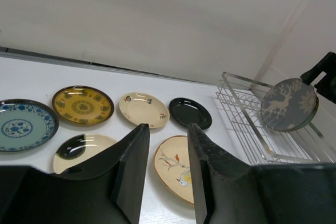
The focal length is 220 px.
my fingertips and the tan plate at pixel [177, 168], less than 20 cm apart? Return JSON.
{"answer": false}
